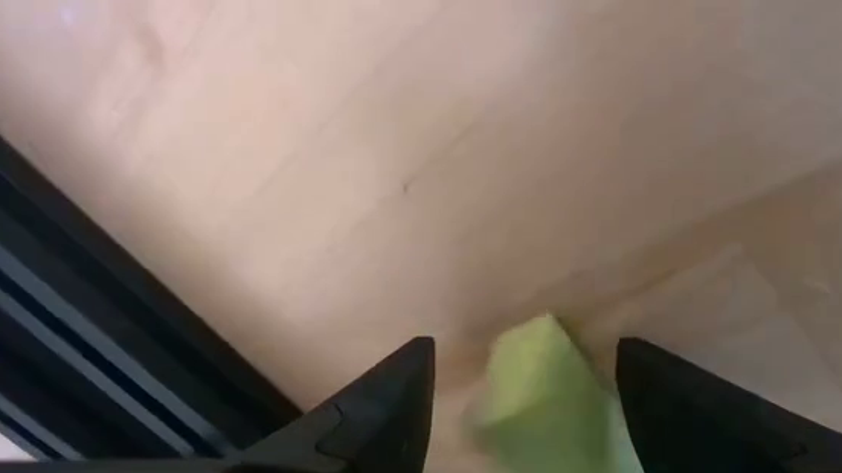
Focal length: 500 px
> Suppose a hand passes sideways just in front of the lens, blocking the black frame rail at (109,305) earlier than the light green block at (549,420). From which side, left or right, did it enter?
left
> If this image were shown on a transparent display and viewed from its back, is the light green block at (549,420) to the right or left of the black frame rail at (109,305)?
left
